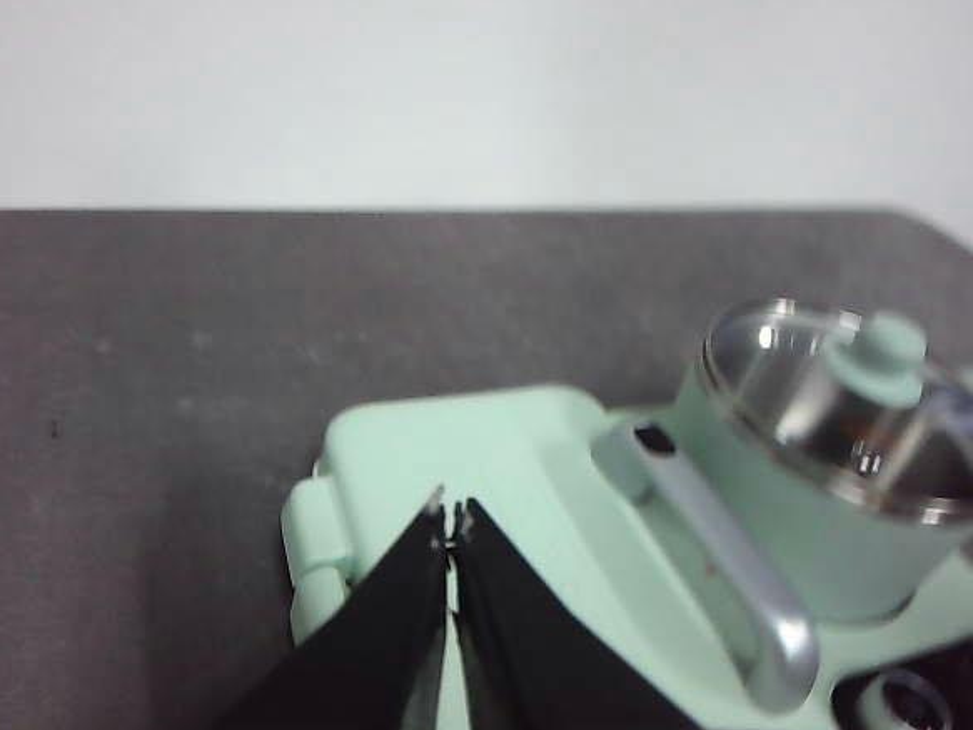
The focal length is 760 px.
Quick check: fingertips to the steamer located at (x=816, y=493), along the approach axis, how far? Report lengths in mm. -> 196 millimetres.
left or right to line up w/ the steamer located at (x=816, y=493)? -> Right.
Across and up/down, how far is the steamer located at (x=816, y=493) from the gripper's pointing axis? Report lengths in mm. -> Right by 165 millimetres and down by 114 millimetres.
